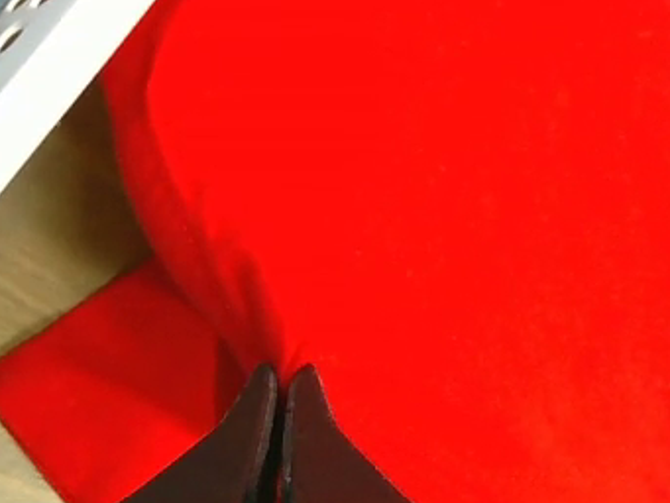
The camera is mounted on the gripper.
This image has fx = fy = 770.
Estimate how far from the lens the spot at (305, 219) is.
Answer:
9.9in
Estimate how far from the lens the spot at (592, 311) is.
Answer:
13.7in
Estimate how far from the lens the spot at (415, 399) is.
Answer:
11.2in
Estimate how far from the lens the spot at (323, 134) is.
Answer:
9.9in
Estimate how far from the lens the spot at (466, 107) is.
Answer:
11.4in
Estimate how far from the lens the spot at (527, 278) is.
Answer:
12.5in
